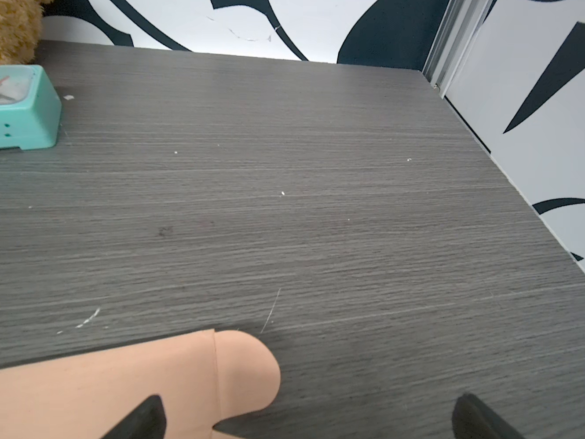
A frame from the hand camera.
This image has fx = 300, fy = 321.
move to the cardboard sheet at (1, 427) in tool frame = Left by 13cm / down by 3cm / forward by 2cm.
